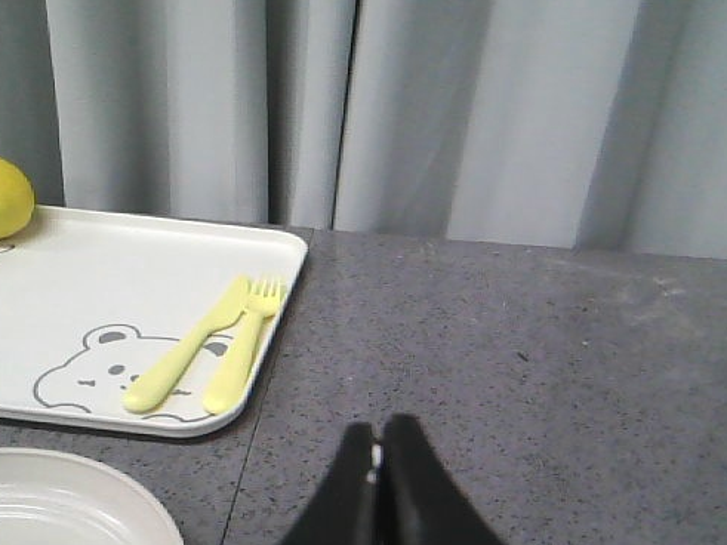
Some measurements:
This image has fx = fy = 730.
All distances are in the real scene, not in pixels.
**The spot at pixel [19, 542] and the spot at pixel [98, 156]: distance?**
16.0 in

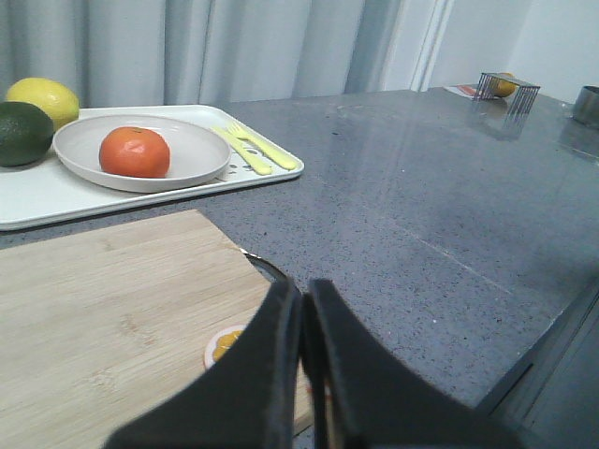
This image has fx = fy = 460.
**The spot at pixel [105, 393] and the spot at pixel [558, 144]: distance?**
41.2 in

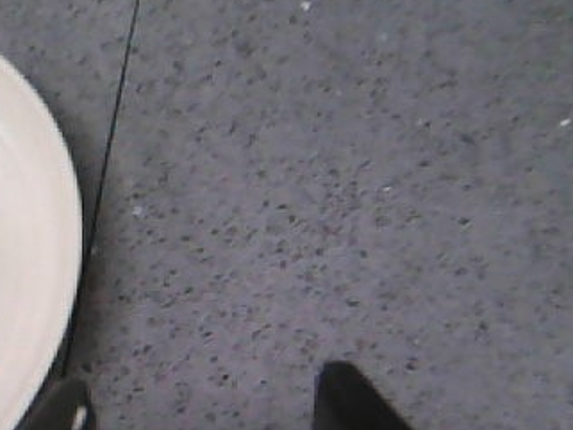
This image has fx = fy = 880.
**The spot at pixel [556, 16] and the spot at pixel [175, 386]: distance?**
8.1 in

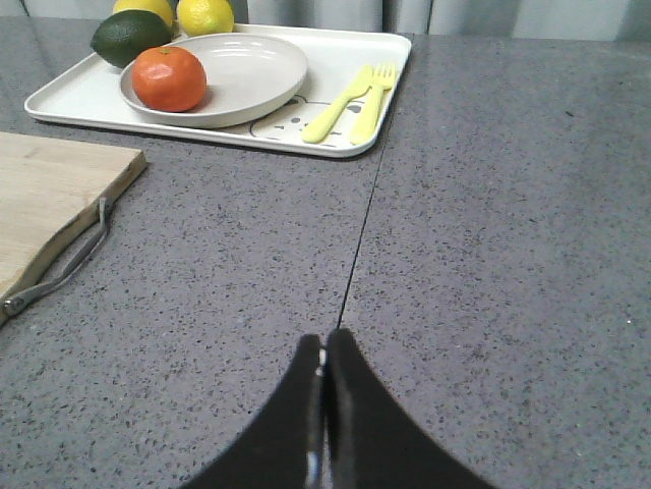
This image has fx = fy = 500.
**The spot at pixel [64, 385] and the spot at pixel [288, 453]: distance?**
10.7 in

